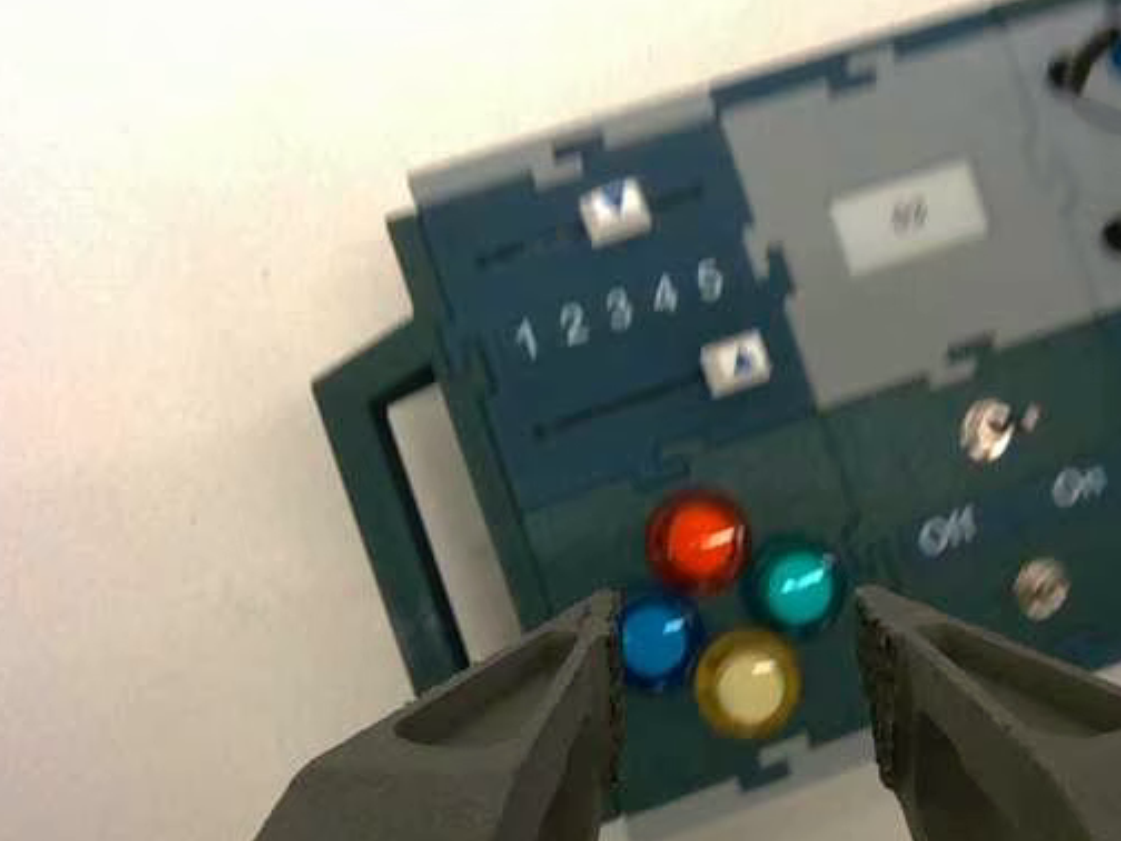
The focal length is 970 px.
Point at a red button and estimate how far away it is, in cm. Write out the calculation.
Position in the image: (697, 526)
Endpoints: (646, 542), (748, 542)
Size in the image = 748 − 646 = 102 px
Physical size ≈ 3.1 cm
Distance = focal length × physical size ÷ size in the image = 970 × 3.1 ÷ 102 = 29.5 cm
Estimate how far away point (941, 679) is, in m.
0.10
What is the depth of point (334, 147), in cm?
38.5
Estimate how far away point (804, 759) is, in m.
0.30
